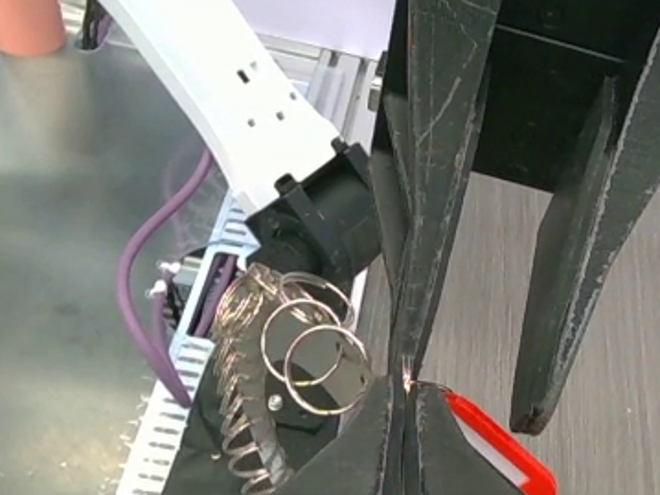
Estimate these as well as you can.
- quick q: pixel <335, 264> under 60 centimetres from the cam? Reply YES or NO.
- YES
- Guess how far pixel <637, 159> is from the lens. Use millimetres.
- about 150 millimetres
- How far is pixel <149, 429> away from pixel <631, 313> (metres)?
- about 0.385 metres
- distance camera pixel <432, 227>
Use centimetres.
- about 15.3 centimetres
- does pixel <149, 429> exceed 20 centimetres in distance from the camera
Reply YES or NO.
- YES
